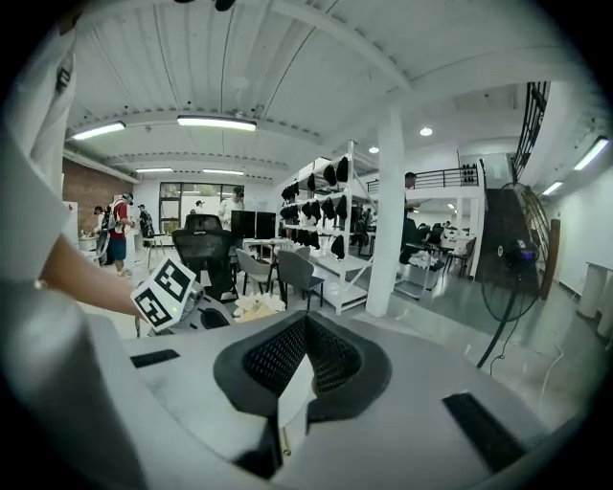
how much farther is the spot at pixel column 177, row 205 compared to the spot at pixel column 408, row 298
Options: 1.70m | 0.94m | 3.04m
3.04m
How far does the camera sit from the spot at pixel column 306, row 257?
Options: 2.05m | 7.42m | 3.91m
2.05m
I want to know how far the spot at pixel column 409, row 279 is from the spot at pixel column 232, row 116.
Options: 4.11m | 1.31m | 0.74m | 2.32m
4.11m
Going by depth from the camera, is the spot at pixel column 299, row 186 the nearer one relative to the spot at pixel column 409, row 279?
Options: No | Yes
No
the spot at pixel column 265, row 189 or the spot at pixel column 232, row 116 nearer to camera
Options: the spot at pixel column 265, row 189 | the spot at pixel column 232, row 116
the spot at pixel column 232, row 116
